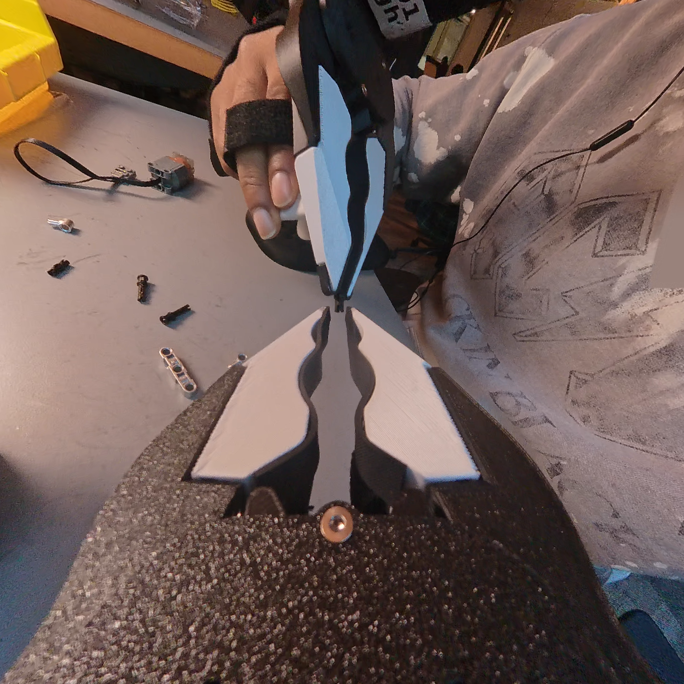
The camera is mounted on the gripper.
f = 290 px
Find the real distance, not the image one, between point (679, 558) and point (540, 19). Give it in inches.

250.5

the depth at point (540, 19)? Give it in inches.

153.4

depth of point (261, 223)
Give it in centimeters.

15.9

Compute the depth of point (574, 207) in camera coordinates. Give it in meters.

0.215

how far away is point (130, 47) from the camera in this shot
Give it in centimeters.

41.8

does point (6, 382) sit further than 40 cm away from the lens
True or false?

false

